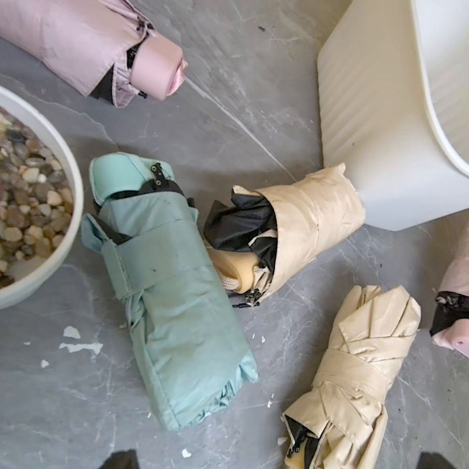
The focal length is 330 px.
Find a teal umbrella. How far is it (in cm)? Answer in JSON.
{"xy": [191, 348], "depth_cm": 19.7}
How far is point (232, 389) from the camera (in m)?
0.210
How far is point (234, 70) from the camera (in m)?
0.330
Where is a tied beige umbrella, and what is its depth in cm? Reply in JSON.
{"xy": [337, 421], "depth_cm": 24.9}
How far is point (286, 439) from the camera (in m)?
0.277
